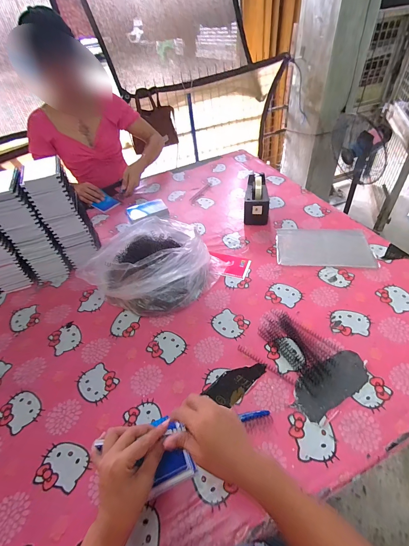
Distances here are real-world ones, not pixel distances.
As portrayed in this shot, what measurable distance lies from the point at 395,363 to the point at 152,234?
0.65m

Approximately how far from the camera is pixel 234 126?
6.081ft

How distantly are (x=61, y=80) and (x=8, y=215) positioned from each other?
64.9 cm

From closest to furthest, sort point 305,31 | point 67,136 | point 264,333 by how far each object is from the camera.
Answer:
1. point 264,333
2. point 67,136
3. point 305,31

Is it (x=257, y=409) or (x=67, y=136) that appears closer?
(x=257, y=409)

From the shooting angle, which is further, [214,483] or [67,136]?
[67,136]

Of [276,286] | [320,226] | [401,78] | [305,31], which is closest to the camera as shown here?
[276,286]

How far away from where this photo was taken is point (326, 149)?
1849 millimetres

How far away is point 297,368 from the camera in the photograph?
0.55 metres

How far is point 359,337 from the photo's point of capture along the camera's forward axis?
582 millimetres

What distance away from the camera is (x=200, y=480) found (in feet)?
1.43

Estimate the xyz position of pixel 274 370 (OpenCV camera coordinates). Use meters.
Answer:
(0.144, 0.200, 0.550)

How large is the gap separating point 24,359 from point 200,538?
51.6 cm

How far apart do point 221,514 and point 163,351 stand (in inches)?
11.91

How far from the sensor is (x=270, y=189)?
1.05 m

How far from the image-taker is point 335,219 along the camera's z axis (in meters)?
0.89

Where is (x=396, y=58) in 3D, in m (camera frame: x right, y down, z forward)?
(1.461, -1.628, 2.030)

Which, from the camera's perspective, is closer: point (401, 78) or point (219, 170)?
point (219, 170)

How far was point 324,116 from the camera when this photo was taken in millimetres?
1700

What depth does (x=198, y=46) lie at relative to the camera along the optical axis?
5.334ft

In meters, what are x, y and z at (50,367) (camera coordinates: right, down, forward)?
(-0.351, 0.216, 0.610)

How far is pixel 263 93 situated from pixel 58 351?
75.70 inches

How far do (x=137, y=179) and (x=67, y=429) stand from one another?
2.906 feet
